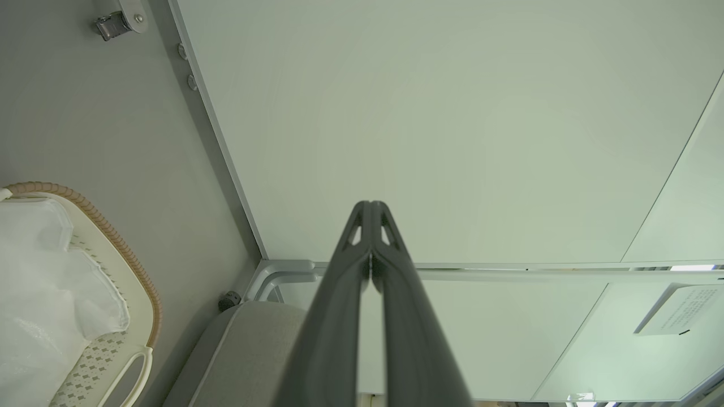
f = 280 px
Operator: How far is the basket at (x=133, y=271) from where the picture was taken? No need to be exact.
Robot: 0.38 metres
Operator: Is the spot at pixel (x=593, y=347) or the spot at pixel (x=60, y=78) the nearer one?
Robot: the spot at pixel (x=60, y=78)
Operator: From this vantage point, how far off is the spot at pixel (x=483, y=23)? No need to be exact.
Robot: 0.51 metres
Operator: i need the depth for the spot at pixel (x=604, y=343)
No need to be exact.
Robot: 1.06 metres
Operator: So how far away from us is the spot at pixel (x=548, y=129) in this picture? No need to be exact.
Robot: 0.61 metres
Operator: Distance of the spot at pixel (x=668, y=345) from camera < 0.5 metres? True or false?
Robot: false
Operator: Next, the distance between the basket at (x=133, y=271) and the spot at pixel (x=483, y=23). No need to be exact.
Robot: 0.71 metres
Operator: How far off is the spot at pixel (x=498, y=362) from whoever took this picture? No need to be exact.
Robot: 1.19 metres
